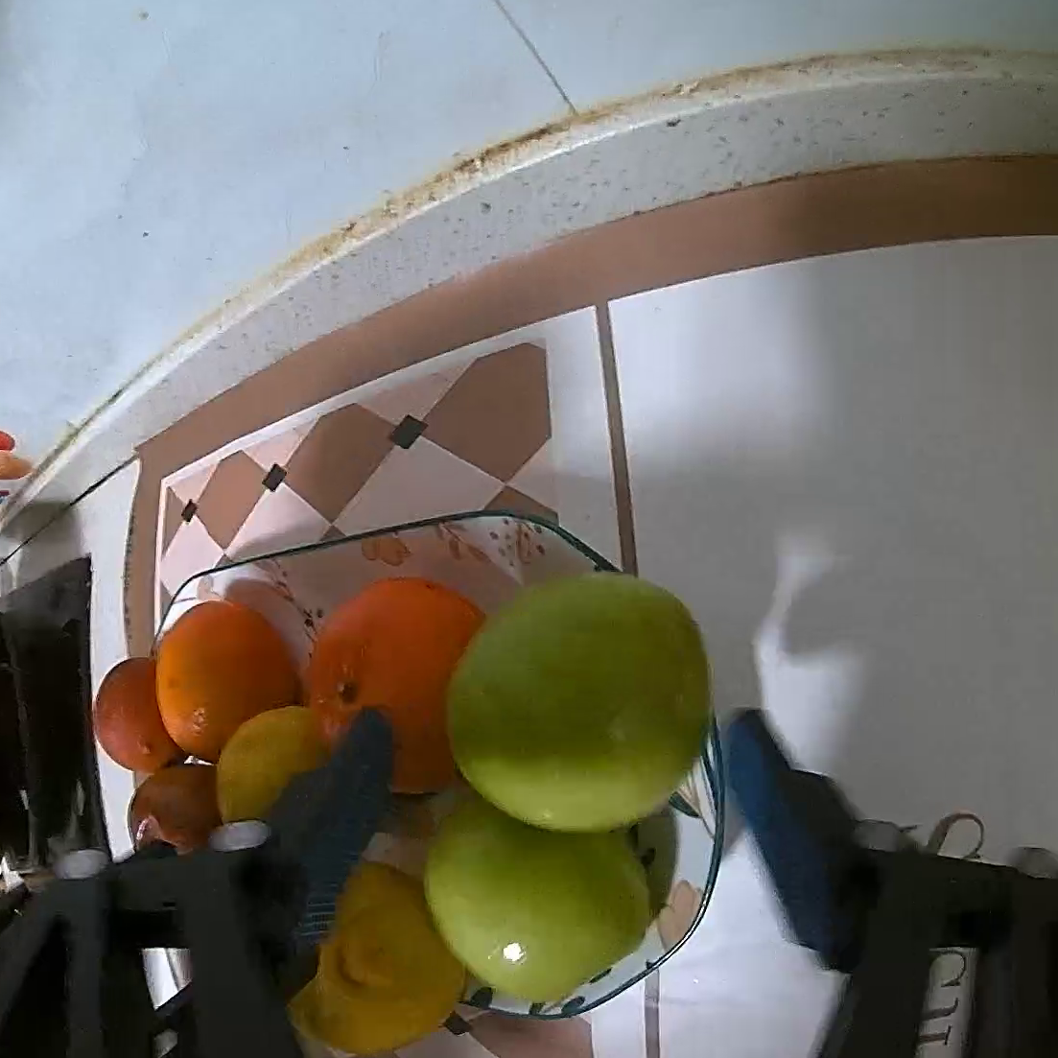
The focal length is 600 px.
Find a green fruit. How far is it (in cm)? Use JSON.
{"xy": [579, 697], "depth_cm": 10.2}
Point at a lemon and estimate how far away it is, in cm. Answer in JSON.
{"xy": [387, 983], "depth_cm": 11.9}
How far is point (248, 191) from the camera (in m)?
0.162
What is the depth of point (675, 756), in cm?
10.6
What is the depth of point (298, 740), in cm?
16.5
